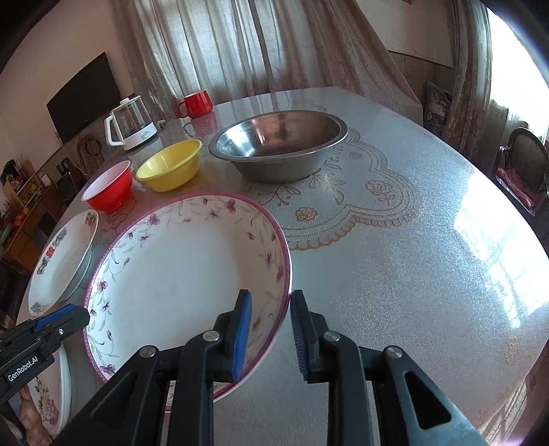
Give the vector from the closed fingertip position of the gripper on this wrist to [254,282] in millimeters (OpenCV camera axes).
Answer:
(-13, -3, 29)

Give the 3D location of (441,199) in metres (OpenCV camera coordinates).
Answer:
(0.207, -0.049, 0.190)

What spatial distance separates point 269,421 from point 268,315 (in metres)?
0.07

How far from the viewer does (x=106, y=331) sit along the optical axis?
140 millimetres

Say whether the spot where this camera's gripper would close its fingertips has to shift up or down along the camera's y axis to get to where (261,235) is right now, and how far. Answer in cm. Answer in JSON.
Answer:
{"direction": "up", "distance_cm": 3.9}

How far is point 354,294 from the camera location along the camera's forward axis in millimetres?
144

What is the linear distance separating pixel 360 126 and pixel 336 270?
334 millimetres

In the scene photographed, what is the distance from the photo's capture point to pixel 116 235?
0.25m

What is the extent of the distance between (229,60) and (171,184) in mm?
1679

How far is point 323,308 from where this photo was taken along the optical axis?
0.467ft

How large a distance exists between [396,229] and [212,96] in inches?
72.98

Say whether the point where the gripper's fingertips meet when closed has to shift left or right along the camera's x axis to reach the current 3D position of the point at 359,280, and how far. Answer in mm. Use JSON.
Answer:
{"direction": "right", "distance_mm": 68}

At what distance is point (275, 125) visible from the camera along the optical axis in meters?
0.28

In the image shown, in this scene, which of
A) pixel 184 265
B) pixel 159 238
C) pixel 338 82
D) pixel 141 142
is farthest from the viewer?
pixel 338 82

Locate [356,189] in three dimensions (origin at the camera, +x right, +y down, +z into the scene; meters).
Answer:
(0.098, -0.057, 0.220)

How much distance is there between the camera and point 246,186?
0.841 ft

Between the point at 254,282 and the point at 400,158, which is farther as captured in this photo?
the point at 400,158

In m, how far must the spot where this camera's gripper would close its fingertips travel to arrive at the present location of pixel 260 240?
0.06

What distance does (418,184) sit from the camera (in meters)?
0.21

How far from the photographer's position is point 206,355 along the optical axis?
6.6 cm

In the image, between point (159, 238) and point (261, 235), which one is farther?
point (159, 238)

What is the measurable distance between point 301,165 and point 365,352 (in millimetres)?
191

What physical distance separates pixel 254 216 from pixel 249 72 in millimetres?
1797

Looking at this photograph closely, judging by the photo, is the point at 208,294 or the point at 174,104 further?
the point at 174,104

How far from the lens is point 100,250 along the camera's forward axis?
0.23m

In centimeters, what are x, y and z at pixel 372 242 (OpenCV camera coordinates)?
(9.0, 0.3, 17.1)

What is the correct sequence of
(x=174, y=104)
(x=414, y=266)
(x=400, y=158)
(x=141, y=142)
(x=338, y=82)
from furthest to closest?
(x=174, y=104) → (x=338, y=82) → (x=141, y=142) → (x=400, y=158) → (x=414, y=266)
